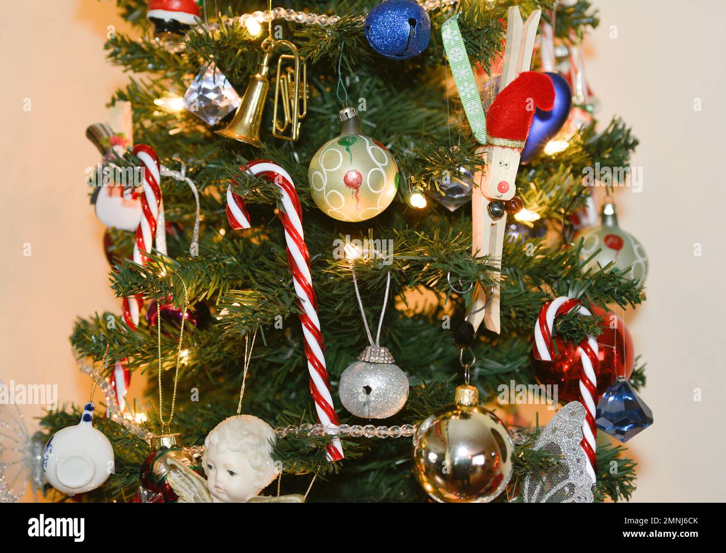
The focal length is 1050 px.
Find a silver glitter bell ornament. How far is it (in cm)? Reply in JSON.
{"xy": [374, 375], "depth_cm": 42.8}
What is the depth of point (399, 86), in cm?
49.6
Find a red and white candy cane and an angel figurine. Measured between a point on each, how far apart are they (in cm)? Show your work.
Red and white candy cane: at (298, 282), depth ≈ 44.1 cm
Angel figurine: at (232, 466), depth ≈ 41.1 cm
Offset across the image ≈ 7.6 cm
Depth offset = 44.1 - 41.1 = 3.0 cm
Total distance = √(offset across the image² + depth offset²) = √(7.6² + 3.0²) = 8.2 cm
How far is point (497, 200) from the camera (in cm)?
43.8
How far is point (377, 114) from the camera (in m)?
0.490
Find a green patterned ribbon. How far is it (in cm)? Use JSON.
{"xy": [464, 77], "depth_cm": 43.0}
